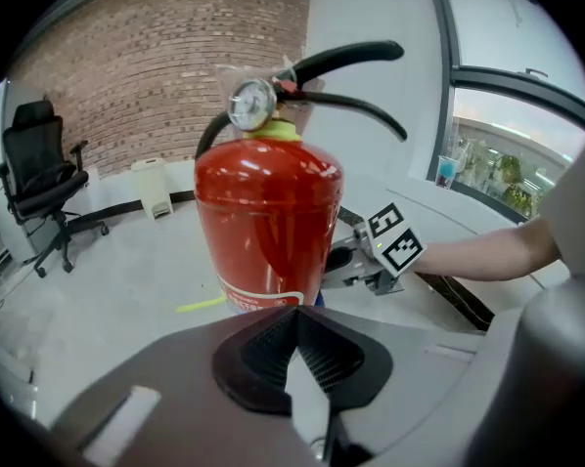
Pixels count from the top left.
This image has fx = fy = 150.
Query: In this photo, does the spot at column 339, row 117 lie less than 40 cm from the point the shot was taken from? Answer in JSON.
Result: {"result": false}
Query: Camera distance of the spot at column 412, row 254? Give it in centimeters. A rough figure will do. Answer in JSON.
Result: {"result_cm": 17}
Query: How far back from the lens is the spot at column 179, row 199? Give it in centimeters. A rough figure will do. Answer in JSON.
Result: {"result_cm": 111}
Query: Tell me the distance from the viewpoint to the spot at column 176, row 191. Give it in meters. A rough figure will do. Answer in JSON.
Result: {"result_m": 1.07}
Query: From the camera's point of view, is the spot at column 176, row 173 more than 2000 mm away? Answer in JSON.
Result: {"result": false}
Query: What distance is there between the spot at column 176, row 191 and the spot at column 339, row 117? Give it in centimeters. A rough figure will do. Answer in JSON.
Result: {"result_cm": 142}
